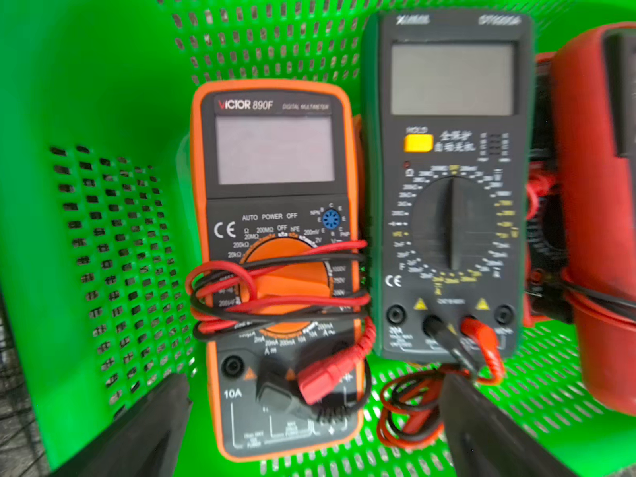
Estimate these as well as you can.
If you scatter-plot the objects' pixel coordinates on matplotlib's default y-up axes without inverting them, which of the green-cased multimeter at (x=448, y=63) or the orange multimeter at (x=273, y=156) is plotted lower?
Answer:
The green-cased multimeter
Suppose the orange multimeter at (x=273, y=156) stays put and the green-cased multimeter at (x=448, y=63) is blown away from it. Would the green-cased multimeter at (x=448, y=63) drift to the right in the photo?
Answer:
Yes
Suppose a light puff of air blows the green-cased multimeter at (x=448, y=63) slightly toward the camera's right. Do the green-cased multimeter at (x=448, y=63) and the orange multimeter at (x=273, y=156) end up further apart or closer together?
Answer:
Further apart
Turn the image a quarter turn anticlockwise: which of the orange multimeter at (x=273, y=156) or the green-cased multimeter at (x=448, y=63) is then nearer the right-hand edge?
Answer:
The orange multimeter
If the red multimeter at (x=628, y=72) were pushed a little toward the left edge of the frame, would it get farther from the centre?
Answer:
No
